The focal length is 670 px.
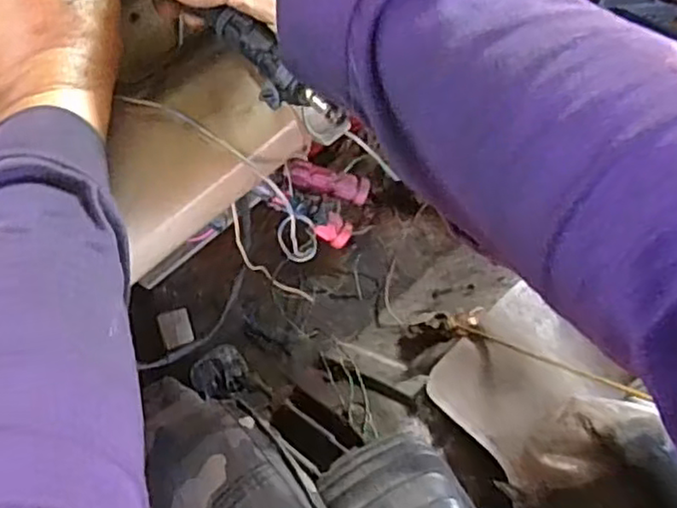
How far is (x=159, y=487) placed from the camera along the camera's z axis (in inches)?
20.19

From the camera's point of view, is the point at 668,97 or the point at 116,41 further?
the point at 116,41

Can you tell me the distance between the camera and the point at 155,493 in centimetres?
51.3

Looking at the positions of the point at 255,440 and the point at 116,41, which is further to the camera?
the point at 255,440

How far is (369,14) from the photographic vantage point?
0.910ft

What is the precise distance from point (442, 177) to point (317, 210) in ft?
0.793

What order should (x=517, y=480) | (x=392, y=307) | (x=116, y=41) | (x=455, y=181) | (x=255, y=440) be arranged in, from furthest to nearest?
(x=392, y=307)
(x=517, y=480)
(x=255, y=440)
(x=116, y=41)
(x=455, y=181)

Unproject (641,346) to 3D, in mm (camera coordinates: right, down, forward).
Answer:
(97, 29, 250)

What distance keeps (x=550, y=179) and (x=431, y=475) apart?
16.21 inches

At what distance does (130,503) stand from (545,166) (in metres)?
0.180

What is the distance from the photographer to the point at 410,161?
0.975 ft

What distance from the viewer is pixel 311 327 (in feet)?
3.022

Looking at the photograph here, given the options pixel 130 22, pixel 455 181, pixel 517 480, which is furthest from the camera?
pixel 517 480

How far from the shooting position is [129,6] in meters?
0.440

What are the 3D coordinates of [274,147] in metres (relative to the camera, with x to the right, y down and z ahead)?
(-0.040, -0.064, 0.396)

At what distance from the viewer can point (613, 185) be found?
0.804ft

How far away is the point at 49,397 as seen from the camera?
7.36 inches

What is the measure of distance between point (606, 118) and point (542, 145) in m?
0.021

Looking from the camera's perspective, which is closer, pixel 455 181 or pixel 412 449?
pixel 455 181

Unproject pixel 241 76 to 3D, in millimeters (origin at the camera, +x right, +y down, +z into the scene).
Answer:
(-58, -104, 380)

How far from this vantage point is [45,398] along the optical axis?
18.6 cm

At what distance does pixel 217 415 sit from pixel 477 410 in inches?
10.97

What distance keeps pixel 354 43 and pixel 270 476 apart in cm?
36.1
